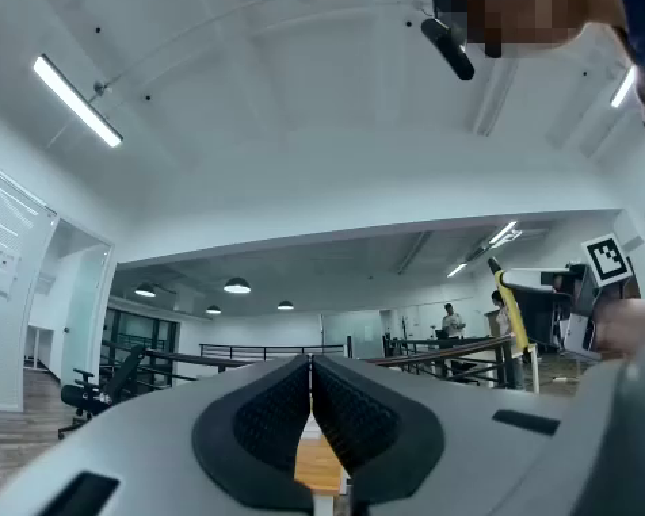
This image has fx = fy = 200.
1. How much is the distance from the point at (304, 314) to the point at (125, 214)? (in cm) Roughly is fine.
approximately 643 cm
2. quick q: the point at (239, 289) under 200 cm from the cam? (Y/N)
N
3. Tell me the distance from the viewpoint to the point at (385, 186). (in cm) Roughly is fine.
approximately 209 cm
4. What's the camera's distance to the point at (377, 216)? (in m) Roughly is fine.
approximately 1.96 m
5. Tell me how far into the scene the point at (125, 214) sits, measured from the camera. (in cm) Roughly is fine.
approximately 236 cm
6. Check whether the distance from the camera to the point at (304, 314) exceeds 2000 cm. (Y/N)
N
